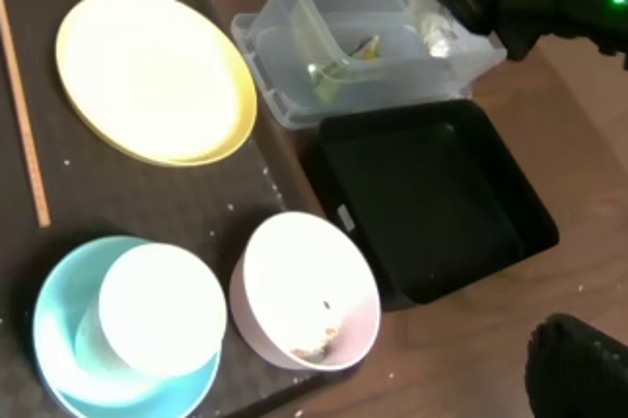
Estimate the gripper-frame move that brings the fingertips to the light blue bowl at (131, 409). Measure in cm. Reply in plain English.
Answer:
That's 6.2 cm left, 25.7 cm down and 20.3 cm forward.
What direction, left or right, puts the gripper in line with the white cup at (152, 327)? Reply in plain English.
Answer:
Left, no doubt.
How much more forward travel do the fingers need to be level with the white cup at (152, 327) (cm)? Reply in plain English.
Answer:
Estimated 19.2 cm.
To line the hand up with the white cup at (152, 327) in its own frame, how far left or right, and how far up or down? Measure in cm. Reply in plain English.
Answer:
In the end effector's frame, pointing the fingers straight at the white cup at (152, 327) calls for a shift of 4.3 cm left and 17.9 cm down.
